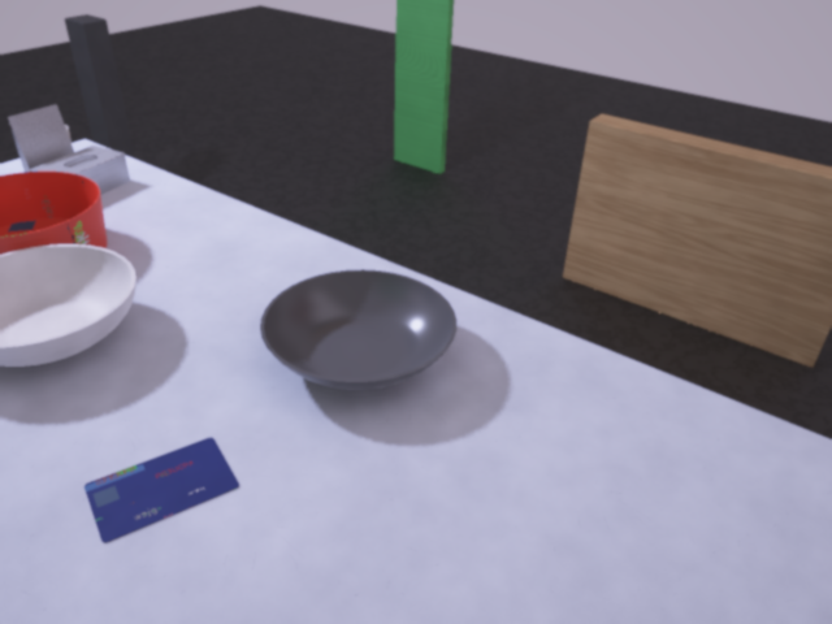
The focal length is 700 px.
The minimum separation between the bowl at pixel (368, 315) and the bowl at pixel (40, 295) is 10.8 centimetres.
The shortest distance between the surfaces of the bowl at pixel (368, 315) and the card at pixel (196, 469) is 7.0 centimetres.
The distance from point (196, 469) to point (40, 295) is 26.7 centimetres.
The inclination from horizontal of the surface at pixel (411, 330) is 31 deg.
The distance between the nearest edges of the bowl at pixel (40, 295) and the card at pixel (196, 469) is 11.6 centimetres.
